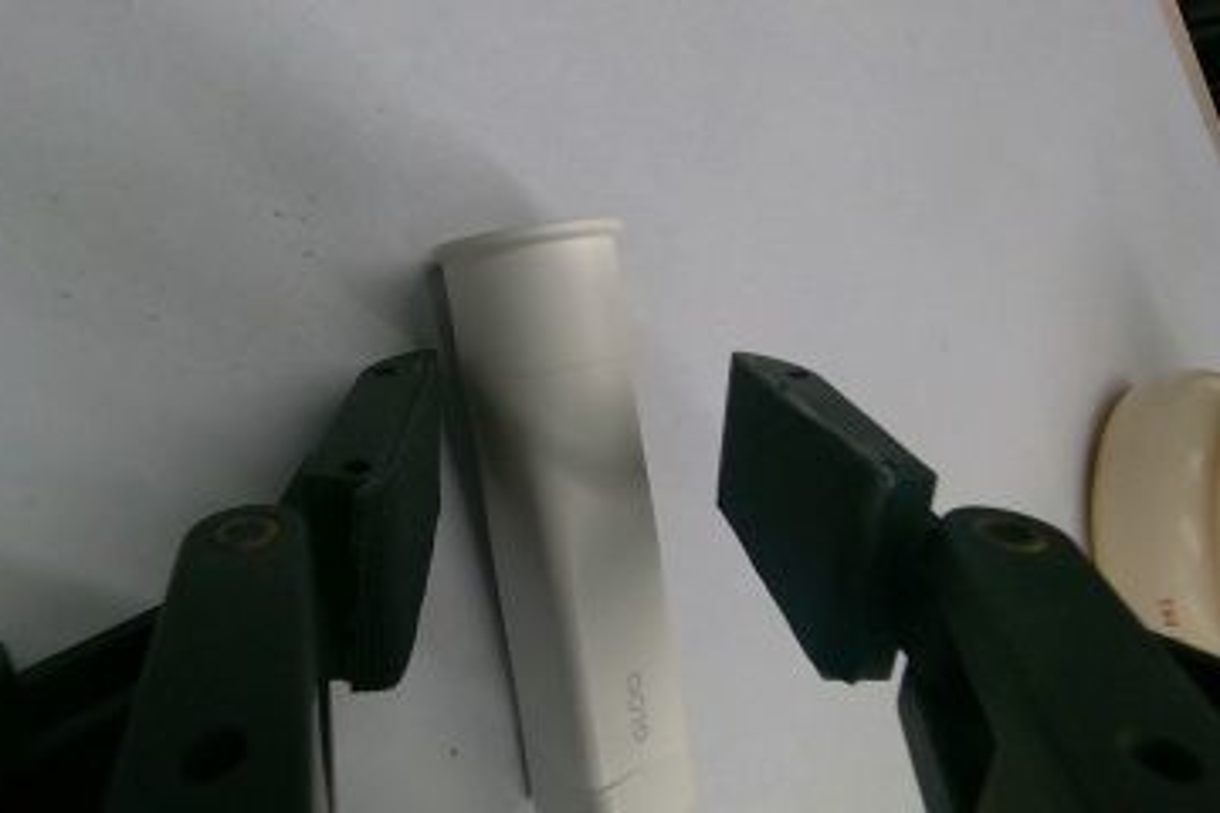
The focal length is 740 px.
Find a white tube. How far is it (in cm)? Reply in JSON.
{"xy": [533, 279], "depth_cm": 8.5}
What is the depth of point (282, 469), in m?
0.090
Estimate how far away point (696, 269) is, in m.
0.135
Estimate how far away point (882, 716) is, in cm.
17.3
